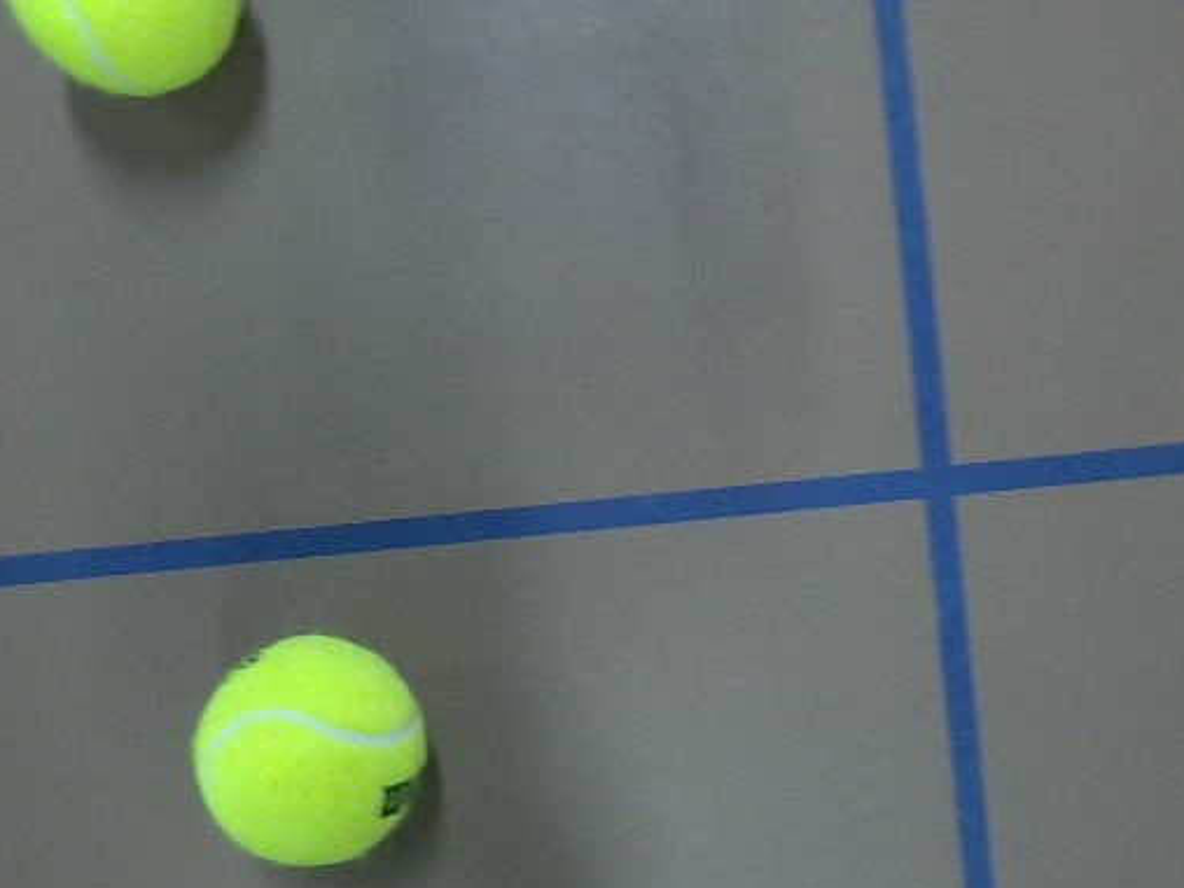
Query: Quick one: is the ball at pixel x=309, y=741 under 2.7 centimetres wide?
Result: no
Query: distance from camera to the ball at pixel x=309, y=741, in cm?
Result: 30.1
